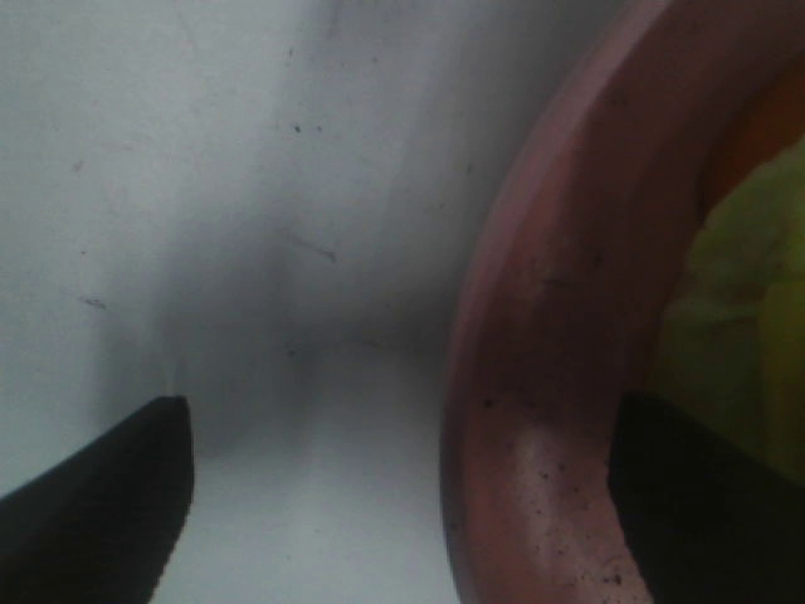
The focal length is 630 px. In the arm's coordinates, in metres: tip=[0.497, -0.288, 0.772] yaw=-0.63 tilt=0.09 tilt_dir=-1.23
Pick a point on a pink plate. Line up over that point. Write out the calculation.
Pink plate: pixel (594, 220)
Spot straight below the gripper: (398, 405)
Error right in the picture ≈ 0.036 m
Error up in the picture ≈ 0.040 m
Picture right, in the arm's axes = (cos(yaw), sin(yaw)) = (cos(-0.63), sin(-0.63)) = (0.808, -0.589)
Picture up, in the arm's axes = (-sin(yaw), cos(yaw)) = (0.589, 0.808)
Move = error right · picture right + error up · picture up = 0.036 · (0.808, -0.589) + 0.040 · (0.589, 0.808) = (0.053, 0.011) m
New position = tip + move = (0.497, -0.288) + (0.053, 0.011) = (0.550, -0.277) m
Distance to move = √(0.053² + 0.011²) = 0.054 m
Already lined up (within 0.02 m)? 0.054 ≥ 0.02, so no
